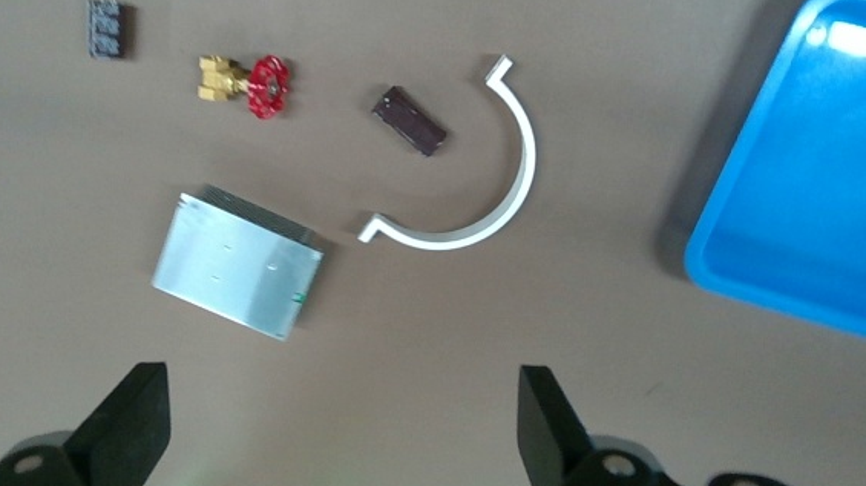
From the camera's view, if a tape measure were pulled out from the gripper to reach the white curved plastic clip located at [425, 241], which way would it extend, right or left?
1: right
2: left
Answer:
1
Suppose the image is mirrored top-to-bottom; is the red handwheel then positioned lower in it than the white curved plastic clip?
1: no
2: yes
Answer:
2
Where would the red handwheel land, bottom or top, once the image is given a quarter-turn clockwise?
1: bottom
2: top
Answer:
2
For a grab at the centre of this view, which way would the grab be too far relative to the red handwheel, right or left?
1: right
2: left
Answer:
1
